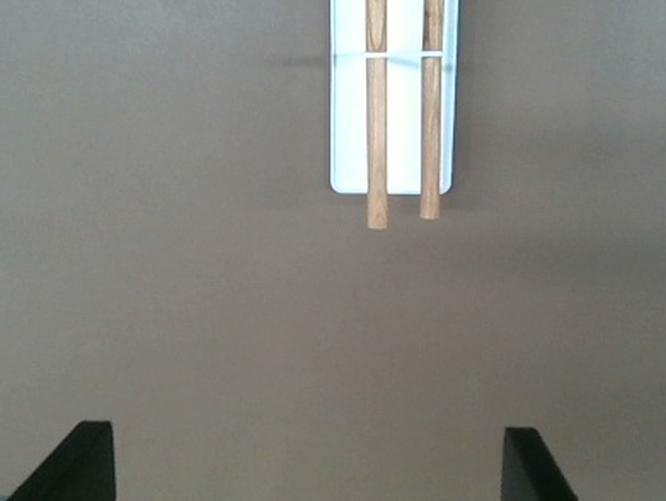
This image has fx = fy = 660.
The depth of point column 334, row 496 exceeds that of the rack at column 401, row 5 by 15.8 cm.
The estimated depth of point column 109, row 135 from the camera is 59.0 cm.
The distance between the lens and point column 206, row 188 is 59.8 cm.
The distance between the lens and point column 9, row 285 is 63.6 cm.
